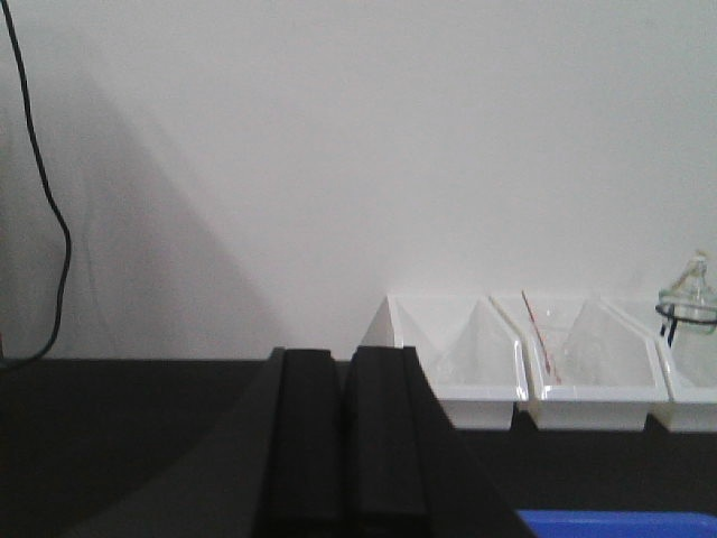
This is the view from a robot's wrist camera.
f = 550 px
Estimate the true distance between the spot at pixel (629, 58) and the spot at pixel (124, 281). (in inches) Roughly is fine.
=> 32
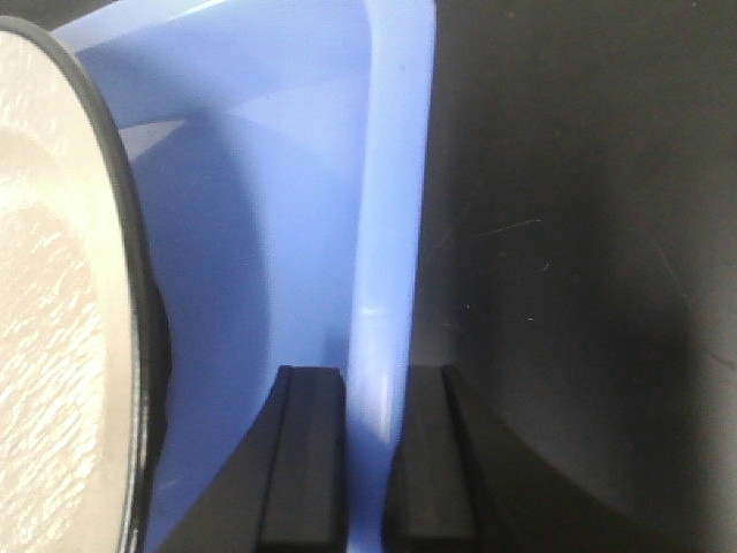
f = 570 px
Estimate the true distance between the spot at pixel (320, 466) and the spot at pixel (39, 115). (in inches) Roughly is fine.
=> 6
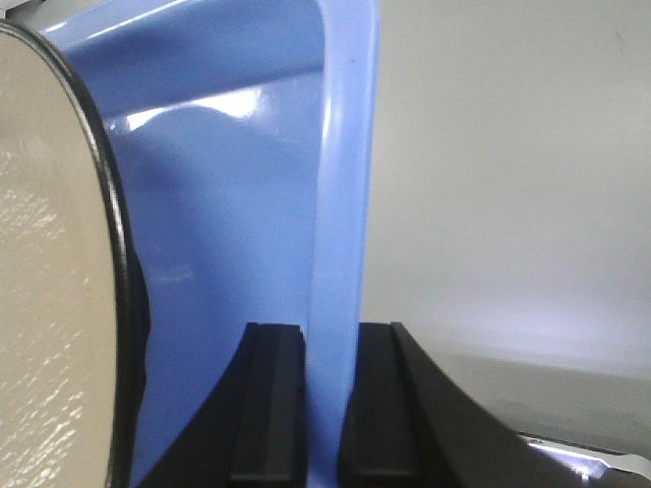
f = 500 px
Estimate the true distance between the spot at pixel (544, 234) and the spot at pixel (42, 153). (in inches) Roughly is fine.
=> 41
